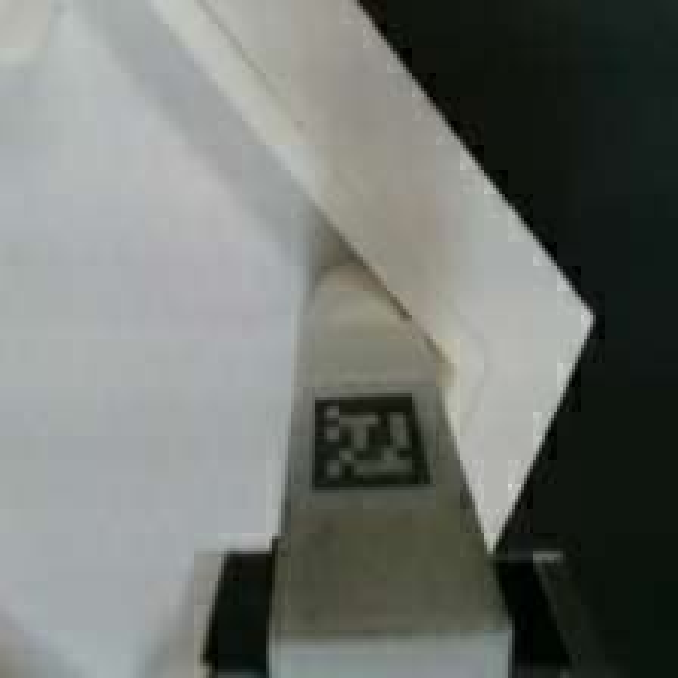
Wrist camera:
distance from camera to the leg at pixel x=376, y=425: 8.4 centimetres.
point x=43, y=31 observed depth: 12.6 centimetres.
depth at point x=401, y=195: 11.8 centimetres.
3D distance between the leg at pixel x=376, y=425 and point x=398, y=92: 5.2 centimetres.
